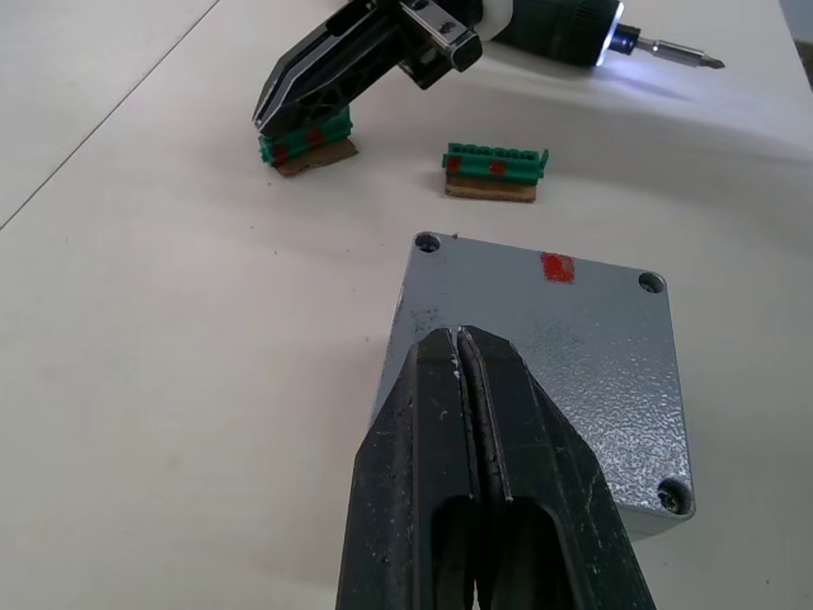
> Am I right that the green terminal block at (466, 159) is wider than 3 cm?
No.
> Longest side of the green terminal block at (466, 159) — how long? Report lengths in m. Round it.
0.05 m.
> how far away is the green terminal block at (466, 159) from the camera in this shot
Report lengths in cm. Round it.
22 cm.
